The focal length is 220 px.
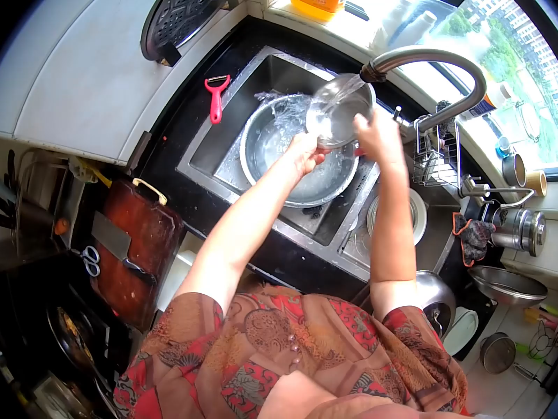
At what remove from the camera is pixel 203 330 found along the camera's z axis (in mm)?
197

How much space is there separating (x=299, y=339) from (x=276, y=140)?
0.59 meters

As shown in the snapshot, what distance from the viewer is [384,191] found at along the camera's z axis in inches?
11.78

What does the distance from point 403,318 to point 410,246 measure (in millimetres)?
120

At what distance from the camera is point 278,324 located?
0.27 m

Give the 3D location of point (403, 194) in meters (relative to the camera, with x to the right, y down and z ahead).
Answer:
(0.188, -0.025, 0.288)

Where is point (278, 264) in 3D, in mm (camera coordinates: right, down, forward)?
(-1, 138, 529)

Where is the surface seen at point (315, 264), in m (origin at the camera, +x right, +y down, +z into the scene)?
(0.087, 0.130, 0.495)

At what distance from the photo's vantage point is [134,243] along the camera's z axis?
469mm

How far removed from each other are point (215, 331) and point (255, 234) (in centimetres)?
15.4

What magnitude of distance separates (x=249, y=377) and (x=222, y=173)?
0.61 m

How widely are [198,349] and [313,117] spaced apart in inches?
18.57

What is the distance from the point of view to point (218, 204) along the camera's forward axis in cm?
49.0

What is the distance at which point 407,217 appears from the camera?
297mm

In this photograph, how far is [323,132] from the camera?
0.44 metres

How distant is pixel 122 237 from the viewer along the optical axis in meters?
0.45

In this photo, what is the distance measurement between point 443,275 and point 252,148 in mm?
720

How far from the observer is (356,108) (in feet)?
1.42
